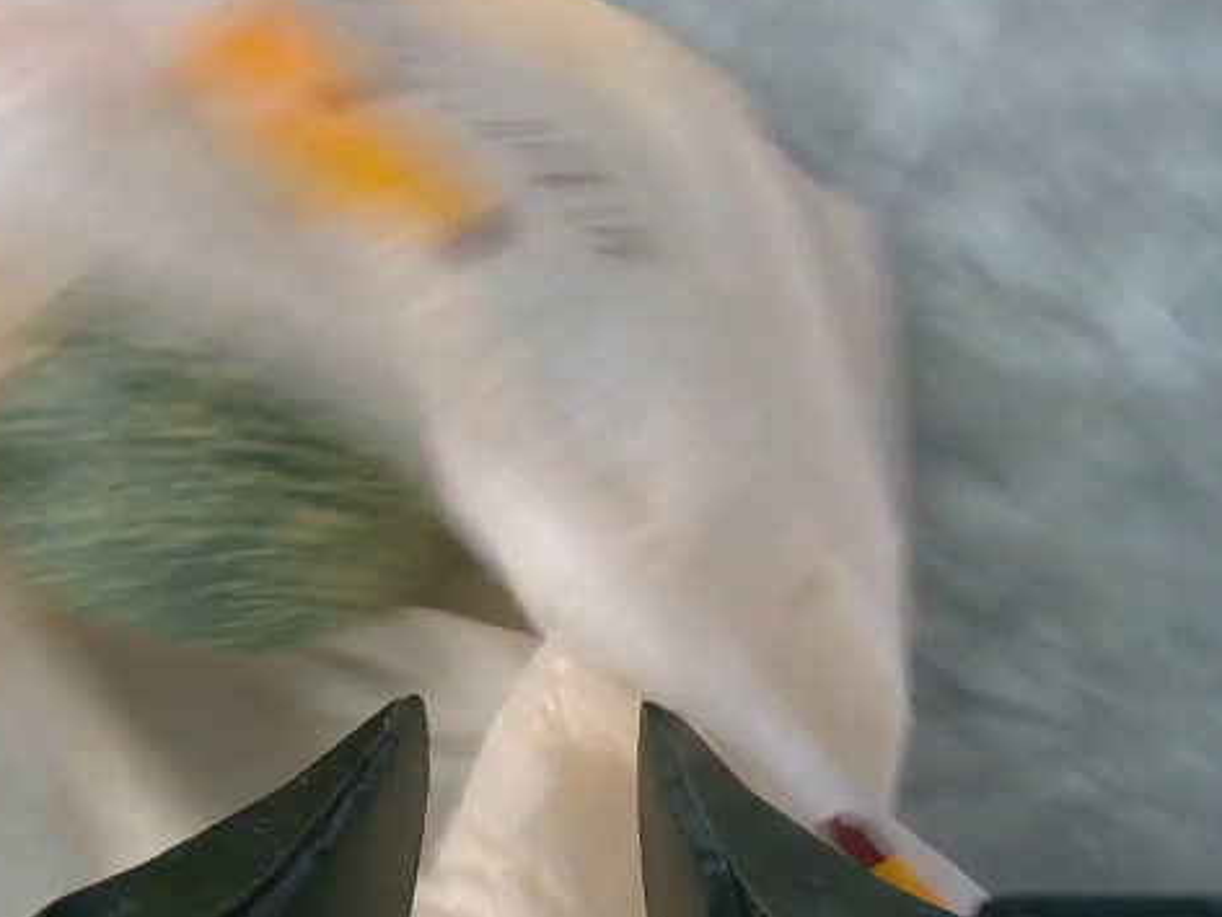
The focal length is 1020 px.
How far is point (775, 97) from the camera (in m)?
0.25
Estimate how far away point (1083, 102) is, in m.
0.23
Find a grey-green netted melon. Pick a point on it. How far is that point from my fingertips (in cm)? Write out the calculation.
Where the fingertips would meet: at (527, 728), depth: about 14.9 cm
Grey-green netted melon: at (156, 488), depth: about 21.6 cm
Ahead = object depth - fingertip depth = 21.6 - 14.9 = 6.7 cm
Right of the fingertips: about -8.1 cm
Down from the fingertips: about -4.3 cm
Distance = sqrt(ahead^2 + right^2 + down^2) = sqrt(6.7^2 + (-8.1)^2 + (-4.3)^2) = 11.4 cm
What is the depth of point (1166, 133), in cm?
22.3
